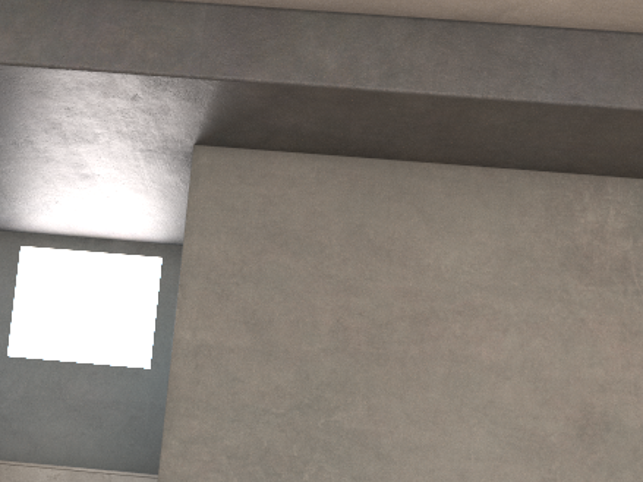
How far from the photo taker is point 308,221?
18.5ft

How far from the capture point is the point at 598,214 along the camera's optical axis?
565 centimetres

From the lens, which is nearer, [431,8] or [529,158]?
[431,8]

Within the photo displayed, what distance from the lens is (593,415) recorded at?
541 centimetres

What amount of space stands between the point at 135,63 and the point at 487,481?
2.19 meters

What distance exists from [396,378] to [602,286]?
37.7 inches

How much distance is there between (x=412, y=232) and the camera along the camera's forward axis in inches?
222

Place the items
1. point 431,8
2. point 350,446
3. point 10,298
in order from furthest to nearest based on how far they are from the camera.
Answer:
point 10,298 → point 350,446 → point 431,8

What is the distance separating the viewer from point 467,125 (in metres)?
5.27

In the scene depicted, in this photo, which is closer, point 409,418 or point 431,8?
point 431,8

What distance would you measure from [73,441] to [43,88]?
2487mm

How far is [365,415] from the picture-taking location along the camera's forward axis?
5421 millimetres

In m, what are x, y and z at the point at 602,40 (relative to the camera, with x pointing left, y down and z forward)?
(-1.05, -0.73, 5.06)

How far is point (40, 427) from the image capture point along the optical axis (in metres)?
7.08

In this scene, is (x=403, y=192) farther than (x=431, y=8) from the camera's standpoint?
Yes

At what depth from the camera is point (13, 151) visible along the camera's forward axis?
604 cm

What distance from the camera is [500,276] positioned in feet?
18.3

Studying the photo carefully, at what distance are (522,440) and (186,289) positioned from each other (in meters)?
1.56

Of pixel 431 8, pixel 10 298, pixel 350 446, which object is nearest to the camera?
pixel 431 8

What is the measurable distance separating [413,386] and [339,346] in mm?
358

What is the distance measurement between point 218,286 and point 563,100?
1619 millimetres

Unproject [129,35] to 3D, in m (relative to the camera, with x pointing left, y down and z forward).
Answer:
(0.73, -0.77, 5.08)

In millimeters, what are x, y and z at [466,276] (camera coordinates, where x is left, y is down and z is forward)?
(-616, 154, 5581)
